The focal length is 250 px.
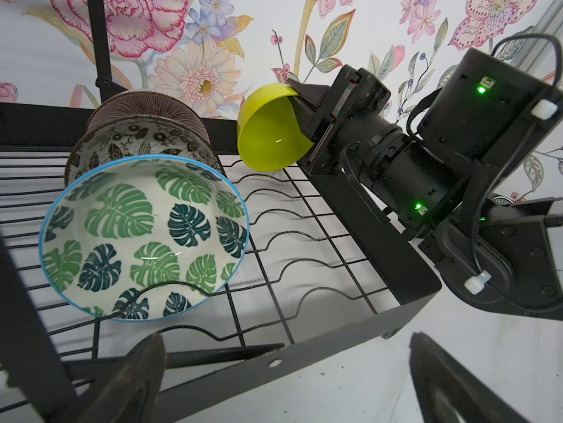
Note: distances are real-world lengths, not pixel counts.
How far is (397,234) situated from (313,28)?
359 mm

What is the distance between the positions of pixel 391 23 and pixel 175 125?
451mm

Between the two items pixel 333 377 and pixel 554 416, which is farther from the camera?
pixel 554 416

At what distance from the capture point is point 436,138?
18.0cm

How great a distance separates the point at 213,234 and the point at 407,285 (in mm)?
186

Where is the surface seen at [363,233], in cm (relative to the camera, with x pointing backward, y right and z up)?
(-28.9, 9.4, -2.3)

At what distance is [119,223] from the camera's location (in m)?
0.198

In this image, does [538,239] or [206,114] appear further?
[206,114]

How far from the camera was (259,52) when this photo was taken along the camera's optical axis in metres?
0.420

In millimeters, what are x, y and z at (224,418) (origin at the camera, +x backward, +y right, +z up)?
(-176, -38, -131)

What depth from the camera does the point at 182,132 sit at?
0.225m

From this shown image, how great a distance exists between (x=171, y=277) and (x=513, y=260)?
0.802ft

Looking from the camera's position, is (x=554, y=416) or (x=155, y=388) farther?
(x=554, y=416)

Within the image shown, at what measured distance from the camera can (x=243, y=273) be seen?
23.5 cm

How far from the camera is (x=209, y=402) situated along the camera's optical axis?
157mm

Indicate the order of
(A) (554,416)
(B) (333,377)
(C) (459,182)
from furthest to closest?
(A) (554,416) → (B) (333,377) → (C) (459,182)

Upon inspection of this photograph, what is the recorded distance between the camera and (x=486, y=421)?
60 millimetres

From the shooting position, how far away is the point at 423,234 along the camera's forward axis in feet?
0.682

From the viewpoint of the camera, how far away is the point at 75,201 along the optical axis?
0.149 metres

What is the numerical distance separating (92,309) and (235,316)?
3.74 inches

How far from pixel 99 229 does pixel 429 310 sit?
329mm

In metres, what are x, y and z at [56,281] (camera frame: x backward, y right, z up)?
(-0.156, -0.135, -0.039)

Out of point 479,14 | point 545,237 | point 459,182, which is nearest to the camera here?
point 545,237
